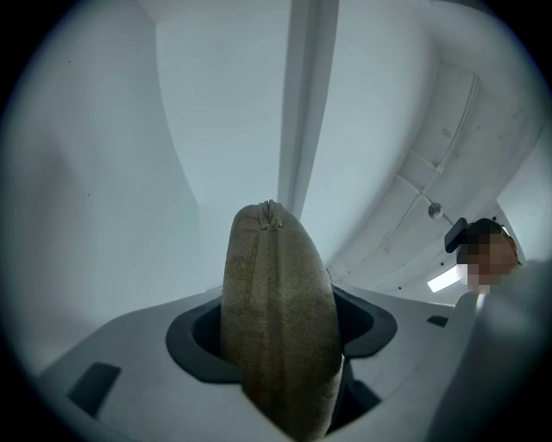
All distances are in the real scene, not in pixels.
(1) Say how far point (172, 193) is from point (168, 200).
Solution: about 6.1 cm
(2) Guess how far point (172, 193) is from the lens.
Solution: about 45.0 cm
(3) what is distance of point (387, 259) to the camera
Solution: about 200.1 cm
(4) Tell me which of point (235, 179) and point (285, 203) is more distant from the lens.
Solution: point (285, 203)
